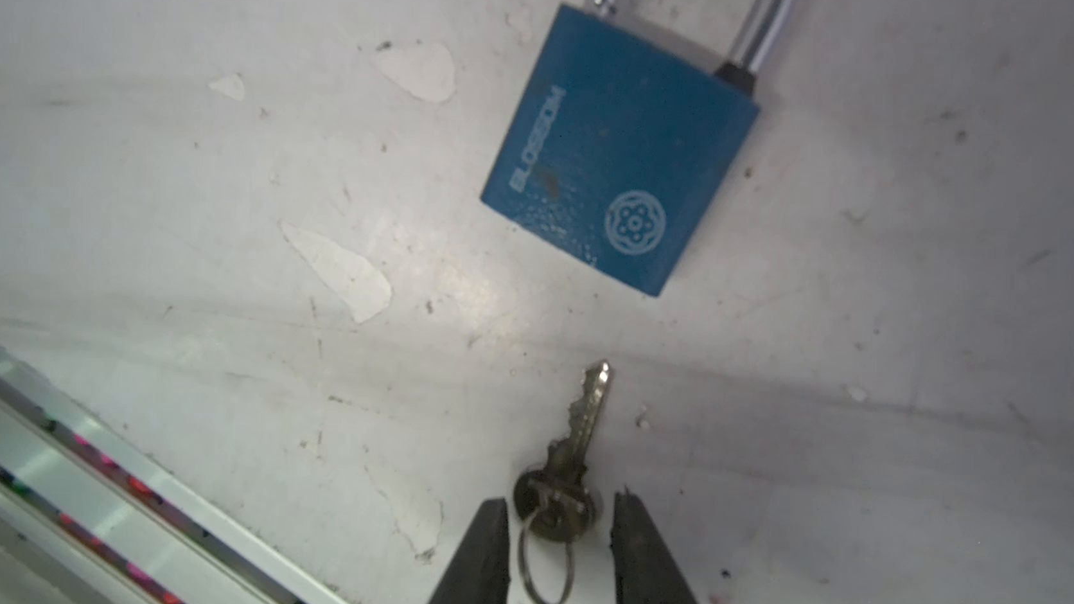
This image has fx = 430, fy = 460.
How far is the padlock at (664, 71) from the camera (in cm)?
6.9
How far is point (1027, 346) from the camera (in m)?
0.079
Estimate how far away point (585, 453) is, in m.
0.098
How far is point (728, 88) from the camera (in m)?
0.068
